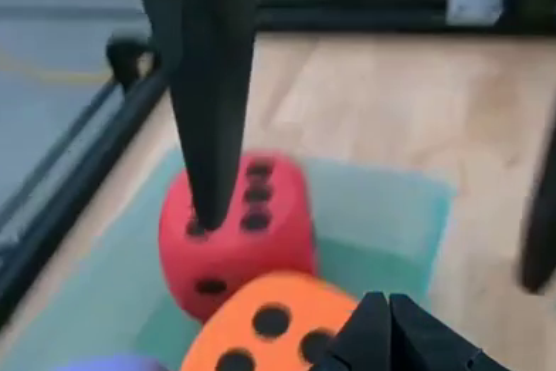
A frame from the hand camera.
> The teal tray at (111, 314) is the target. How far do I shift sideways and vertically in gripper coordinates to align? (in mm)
You'd move 162mm left and 98mm down.
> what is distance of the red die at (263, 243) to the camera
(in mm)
Roughly 225mm from the viewpoint.
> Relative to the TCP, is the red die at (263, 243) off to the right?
no
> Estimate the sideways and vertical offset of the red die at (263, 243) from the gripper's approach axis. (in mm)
Move the gripper 50mm left and 28mm down.
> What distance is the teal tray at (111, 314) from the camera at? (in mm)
Roughly 297mm from the viewpoint.
